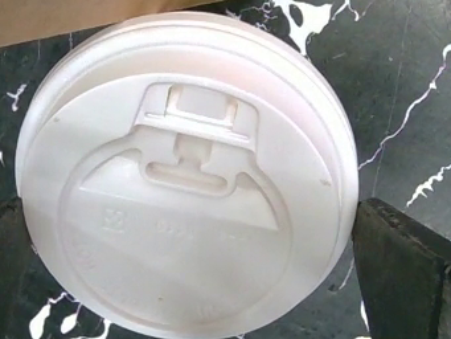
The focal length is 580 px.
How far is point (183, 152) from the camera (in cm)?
13.6
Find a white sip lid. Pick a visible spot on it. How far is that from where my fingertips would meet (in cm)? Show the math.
Where the fingertips would meet: pixel (187, 209), depth ≈ 14.9 cm
White sip lid: pixel (187, 154), depth ≈ 13.6 cm
Forward = object depth - fingertip depth = 13.6 - 14.9 = -1.3 cm
Right of the fingertips ≈ 0.1 cm
Down from the fingertips ≈ -1.4 cm
Distance = √(forward² + right² + down²) = √((-1.3)² + 0.1² + (-1.4)²) = 1.9 cm
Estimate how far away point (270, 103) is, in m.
0.125
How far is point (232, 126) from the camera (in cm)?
13.0
